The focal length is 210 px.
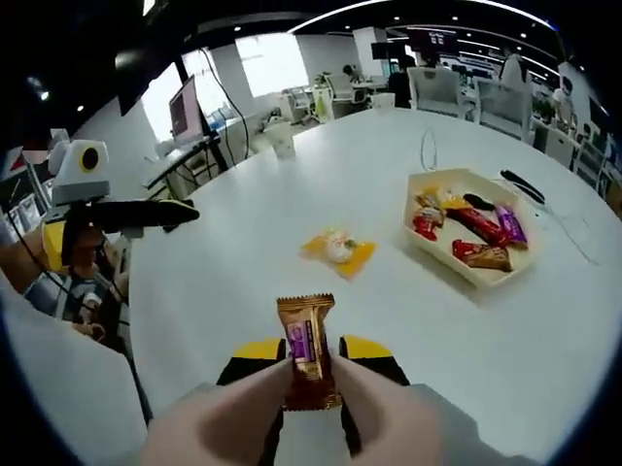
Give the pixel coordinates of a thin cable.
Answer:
(425,151)

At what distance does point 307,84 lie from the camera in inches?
162.76

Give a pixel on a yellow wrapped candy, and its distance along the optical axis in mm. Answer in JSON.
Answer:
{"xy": [338, 247], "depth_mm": 219}

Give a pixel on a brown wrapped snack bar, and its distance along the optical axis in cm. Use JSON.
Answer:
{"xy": [306, 342], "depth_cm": 11.2}

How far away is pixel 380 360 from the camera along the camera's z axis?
7.5cm

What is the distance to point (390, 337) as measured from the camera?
0.156m

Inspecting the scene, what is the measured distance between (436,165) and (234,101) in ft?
15.392

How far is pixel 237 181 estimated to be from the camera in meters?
0.465

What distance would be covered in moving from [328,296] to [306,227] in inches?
6.06

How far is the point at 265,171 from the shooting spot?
0.461 meters

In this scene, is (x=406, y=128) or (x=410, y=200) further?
(x=406, y=128)

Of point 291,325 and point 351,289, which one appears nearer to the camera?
point 291,325

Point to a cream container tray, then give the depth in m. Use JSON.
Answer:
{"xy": [412, 215], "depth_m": 0.229}

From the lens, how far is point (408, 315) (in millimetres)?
165

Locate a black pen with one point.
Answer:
[525,184]

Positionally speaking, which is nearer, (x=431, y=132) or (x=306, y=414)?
(x=306, y=414)

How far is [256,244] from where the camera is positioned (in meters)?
0.281

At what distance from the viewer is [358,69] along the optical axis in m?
4.003

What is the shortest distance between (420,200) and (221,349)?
305mm

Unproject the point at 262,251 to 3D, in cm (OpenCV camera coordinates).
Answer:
(-6.6, 1.4, 26.7)

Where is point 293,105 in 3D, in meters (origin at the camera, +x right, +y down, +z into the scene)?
(-0.409, -2.905, 3.695)

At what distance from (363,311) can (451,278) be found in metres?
0.100
